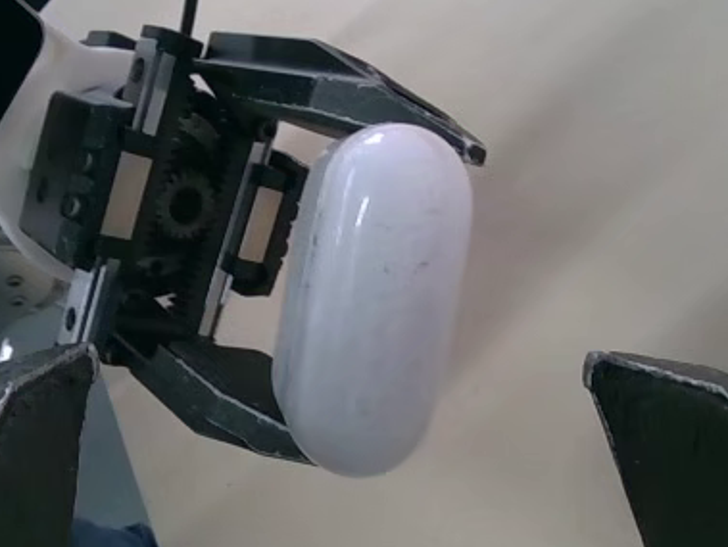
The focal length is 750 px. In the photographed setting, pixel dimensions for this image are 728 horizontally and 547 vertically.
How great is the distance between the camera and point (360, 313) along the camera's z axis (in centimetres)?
10.5

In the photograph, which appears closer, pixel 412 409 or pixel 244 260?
pixel 412 409

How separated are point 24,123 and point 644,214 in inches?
6.33

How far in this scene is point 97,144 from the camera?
0.508ft

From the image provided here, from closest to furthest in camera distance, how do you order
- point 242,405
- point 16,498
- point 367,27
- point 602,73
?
1. point 16,498
2. point 242,405
3. point 602,73
4. point 367,27

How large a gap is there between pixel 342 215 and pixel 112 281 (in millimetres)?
79

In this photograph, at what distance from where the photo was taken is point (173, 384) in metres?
0.162

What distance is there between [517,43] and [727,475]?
213mm

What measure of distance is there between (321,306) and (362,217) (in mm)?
14

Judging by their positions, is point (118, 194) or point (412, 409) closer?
point (412, 409)

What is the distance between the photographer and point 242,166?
0.573ft

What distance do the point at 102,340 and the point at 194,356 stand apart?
22mm

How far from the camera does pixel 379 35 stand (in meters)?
0.315

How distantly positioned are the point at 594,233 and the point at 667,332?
3.7 centimetres

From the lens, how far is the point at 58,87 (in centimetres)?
17.7

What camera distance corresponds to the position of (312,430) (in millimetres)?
110

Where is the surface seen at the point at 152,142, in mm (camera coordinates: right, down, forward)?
(-46, -28, 159)

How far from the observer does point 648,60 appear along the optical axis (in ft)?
0.753

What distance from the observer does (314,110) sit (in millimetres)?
147

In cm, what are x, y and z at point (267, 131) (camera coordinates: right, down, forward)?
(-2.3, -3.4, 17.8)

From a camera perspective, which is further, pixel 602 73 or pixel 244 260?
pixel 602 73

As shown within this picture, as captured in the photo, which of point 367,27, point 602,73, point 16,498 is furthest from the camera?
point 367,27

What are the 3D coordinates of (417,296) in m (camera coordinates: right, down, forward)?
(0.007, 0.003, 0.106)
